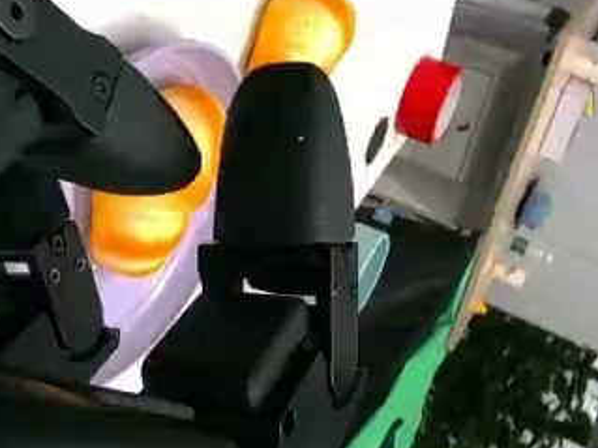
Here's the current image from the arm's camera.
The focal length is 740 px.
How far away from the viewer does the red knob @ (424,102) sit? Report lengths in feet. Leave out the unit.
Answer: 3
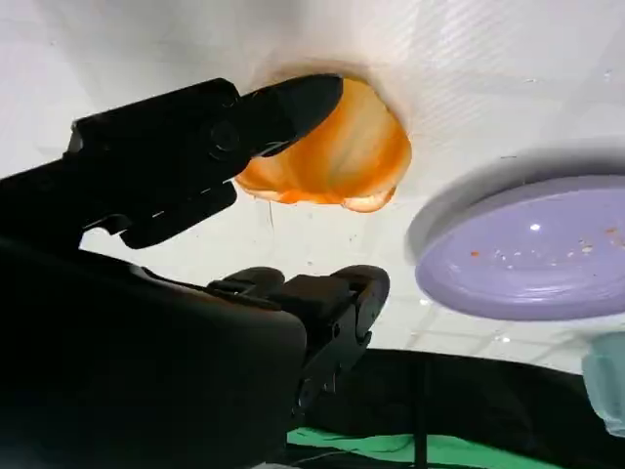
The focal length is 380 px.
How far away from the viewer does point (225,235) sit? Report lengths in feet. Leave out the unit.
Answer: 1
